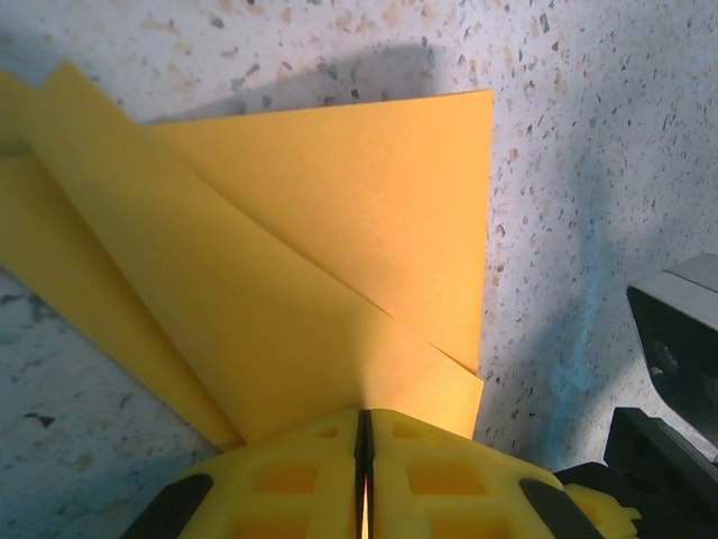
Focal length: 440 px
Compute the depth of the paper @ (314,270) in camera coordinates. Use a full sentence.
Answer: Relative to the camera, the paper @ (314,270) sits at a depth of 7.5 centimeters.
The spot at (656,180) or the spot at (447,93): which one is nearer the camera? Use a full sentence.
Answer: Of the spot at (656,180) and the spot at (447,93), the camera is closer to the spot at (447,93).
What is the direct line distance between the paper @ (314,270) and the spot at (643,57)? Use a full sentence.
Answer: The spot at (643,57) lies at a distance from the paper @ (314,270) of about 14.5 centimeters.
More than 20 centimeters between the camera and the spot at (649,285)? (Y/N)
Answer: N
